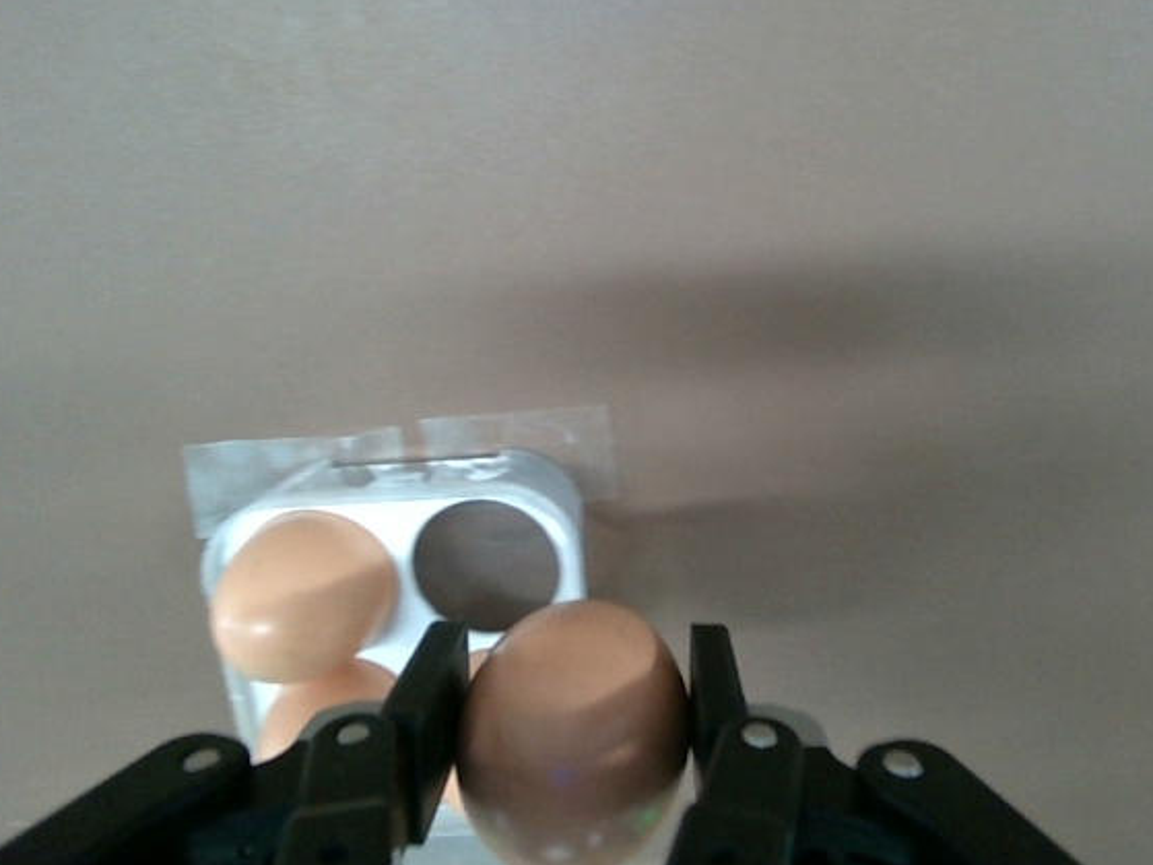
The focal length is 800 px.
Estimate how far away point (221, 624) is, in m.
0.20
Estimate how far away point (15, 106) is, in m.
0.22
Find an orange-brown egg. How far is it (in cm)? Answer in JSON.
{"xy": [355, 682], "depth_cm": 21.0}
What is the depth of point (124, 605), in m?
0.26
